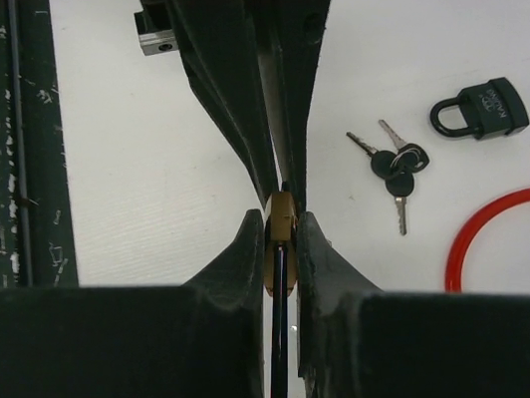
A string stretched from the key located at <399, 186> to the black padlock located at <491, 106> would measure 4.8 inches.
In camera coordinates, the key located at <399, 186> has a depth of 13.9 inches.
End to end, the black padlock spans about 3.4 inches.
